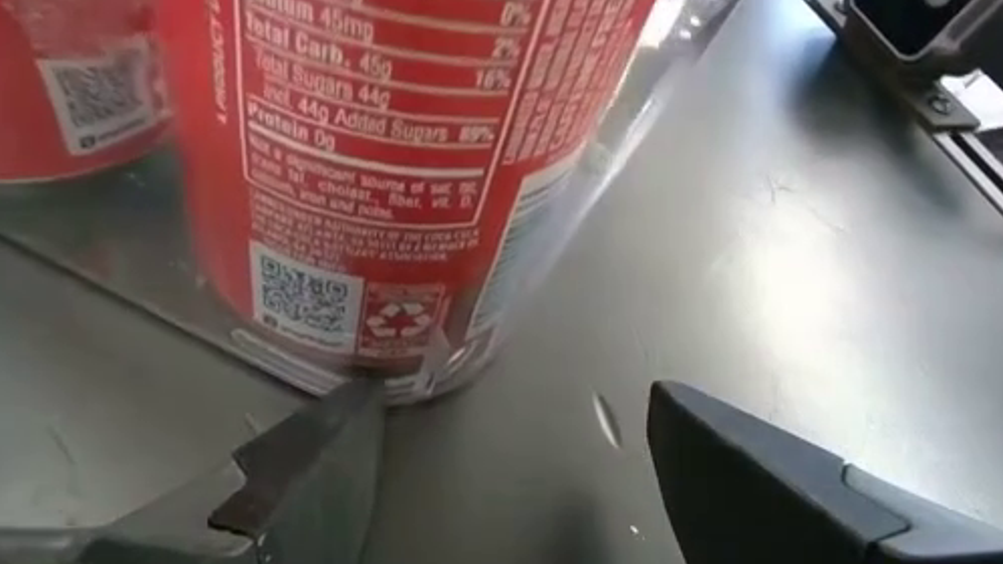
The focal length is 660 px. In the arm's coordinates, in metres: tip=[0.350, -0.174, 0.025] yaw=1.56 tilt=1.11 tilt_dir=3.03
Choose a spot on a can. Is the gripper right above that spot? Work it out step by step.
Can: at (411, 131)
Going straight down, the gripper lands at: (492, 461)
Offset right in the image ≈ -0.025 m
Offset up in the image ≈ -0.003 m
Image right, in the arm's axes = (cos(yaw), sin(yaw)) = (cos(1.56), sin(1.56)) = (0.011, 1.000)
Image up, in the arm's axes = (-sin(yaw), cos(yaw)) = (-1.000, 0.011)
Move = offset right × image right + offset up × image up = -0.025 × (0.011, 1.000) + (-0.003) × (-1.000, 0.011) = (0.003, -0.025) m
New position = tip + move = (0.350, -0.174) + (0.003, -0.025) = (0.353, -0.199) m
Distance to move = √(0.003² + (-0.025)²) = 0.025 m
Lined up (within 0.02 m)? 0.025 ≥ 0.02, so no
